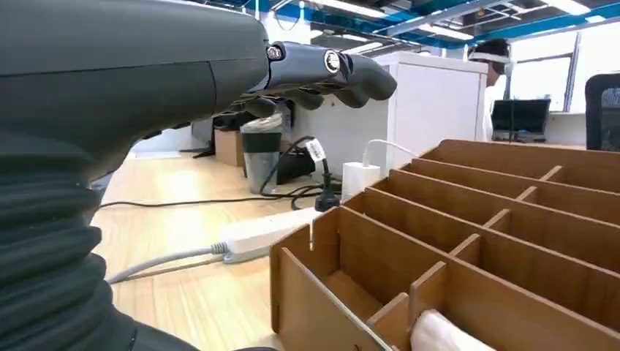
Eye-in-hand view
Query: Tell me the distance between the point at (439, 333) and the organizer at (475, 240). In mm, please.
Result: Roughly 48 millimetres.
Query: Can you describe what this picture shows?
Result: A black robotic hand reaches over a light wooden desk with a brown divided box, a power strip and cables, in an office with a person in the background.
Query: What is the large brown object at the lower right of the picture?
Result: A box with divided compartments
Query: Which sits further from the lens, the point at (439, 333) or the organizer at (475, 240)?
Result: The organizer.
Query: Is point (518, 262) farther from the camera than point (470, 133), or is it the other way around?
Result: Point (470, 133).
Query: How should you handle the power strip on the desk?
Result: Move it gently without tugging on its cables, and keep it away from liquids.
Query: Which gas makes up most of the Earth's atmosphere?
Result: Nitrogen
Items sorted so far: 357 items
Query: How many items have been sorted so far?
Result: 357 items
